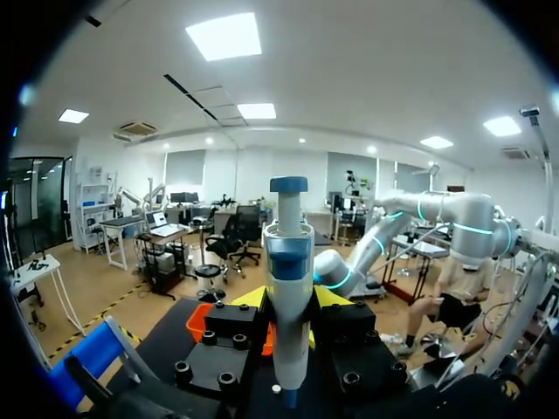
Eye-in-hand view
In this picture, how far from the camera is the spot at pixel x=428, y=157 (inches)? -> 150.2
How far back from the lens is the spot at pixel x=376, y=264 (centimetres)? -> 328.9
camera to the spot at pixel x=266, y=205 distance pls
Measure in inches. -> 164.1
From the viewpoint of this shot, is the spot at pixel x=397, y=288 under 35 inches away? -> no
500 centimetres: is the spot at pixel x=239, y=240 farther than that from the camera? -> no
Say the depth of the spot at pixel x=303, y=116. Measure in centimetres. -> 296.3
